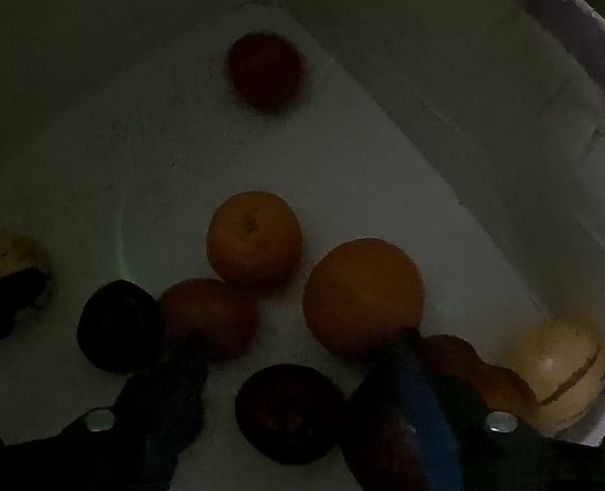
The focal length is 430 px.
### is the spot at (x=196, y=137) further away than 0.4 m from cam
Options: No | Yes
No

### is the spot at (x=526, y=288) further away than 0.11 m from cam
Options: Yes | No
Yes

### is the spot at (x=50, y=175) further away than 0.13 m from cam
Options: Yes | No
Yes

